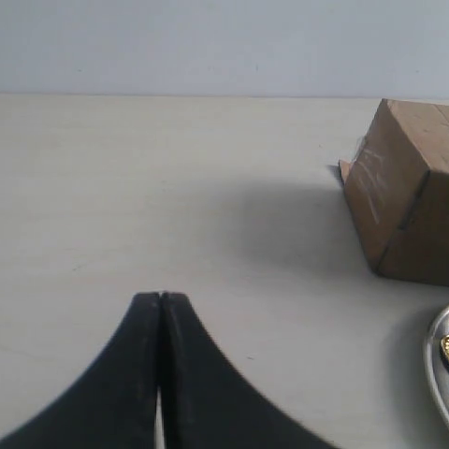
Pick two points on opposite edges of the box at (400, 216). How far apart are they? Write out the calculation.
Physical size ≈ 15.4 cm
Opposite edges: (400, 101), (400, 279)
Size in pixels = 279 - 101 = 178 px
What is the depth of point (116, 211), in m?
0.430
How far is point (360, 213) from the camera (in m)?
0.420
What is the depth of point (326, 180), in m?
0.497
